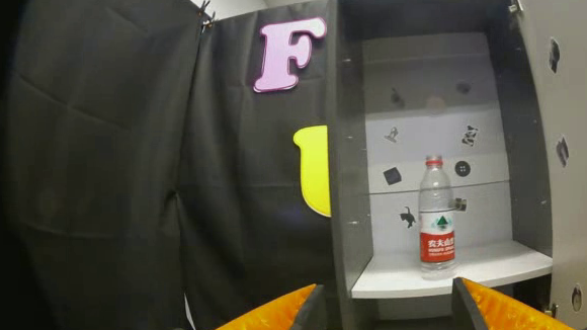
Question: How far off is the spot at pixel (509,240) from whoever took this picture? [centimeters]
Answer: 62.5 centimeters

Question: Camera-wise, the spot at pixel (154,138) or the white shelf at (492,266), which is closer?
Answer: the white shelf at (492,266)

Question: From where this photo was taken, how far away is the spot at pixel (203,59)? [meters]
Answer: 1.424 meters

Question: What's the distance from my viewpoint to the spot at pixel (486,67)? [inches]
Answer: 26.9 inches

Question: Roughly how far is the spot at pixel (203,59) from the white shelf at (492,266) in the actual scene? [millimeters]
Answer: 1455 millimeters

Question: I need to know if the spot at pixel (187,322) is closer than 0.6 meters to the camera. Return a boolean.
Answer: false

